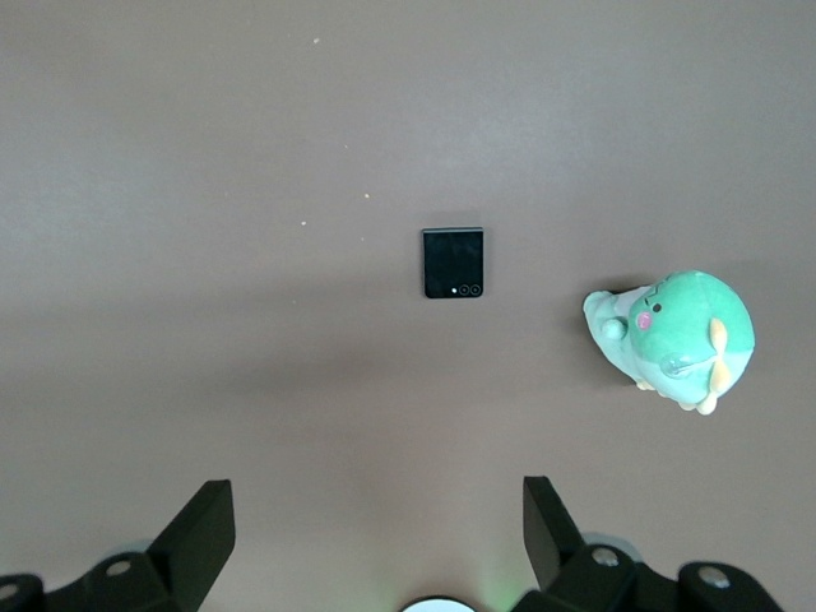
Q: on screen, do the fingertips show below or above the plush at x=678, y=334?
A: below
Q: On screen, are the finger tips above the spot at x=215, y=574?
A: yes
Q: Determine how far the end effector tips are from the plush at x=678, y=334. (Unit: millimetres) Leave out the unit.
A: 372
